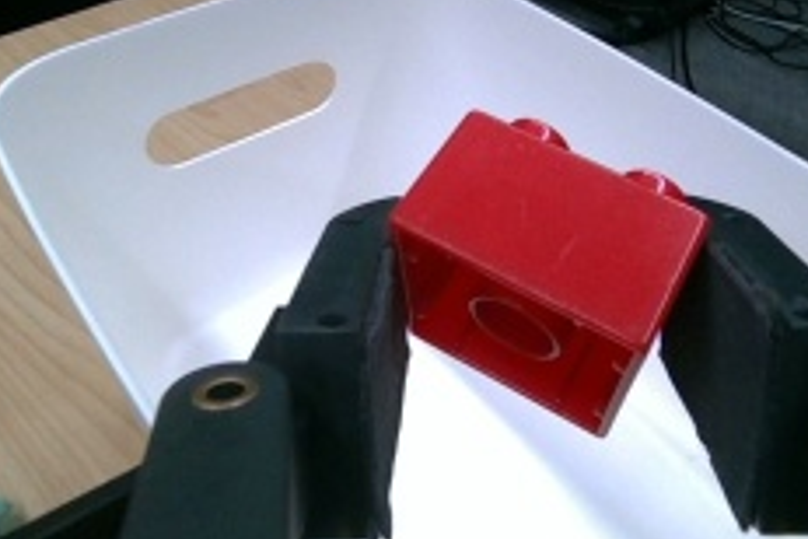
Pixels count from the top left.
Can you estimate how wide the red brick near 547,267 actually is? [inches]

1.3 inches

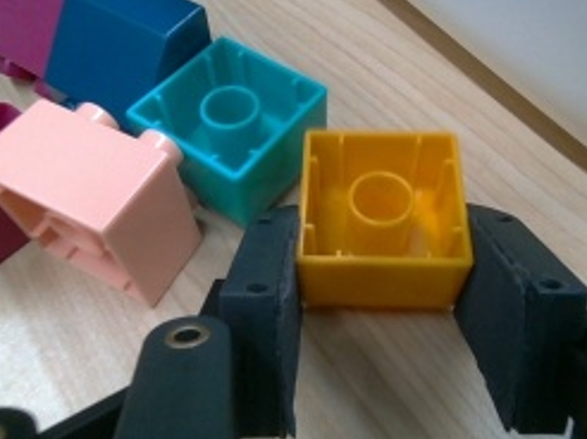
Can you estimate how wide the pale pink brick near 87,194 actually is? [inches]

1.7 inches

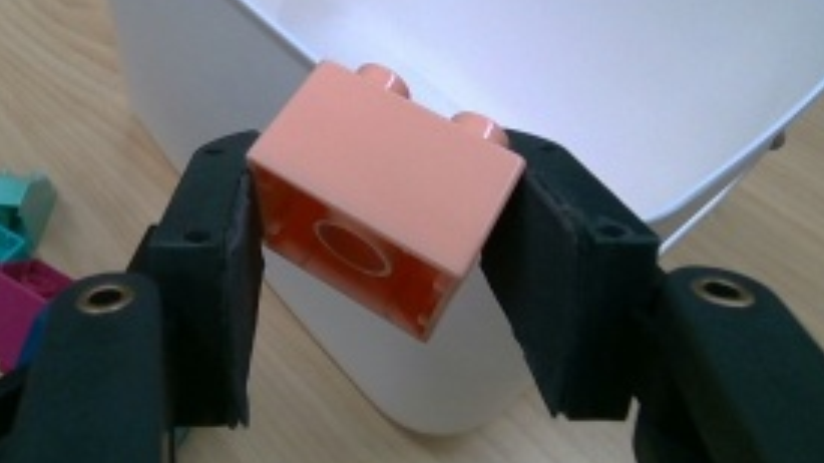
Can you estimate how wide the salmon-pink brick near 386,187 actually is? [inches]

1.2 inches

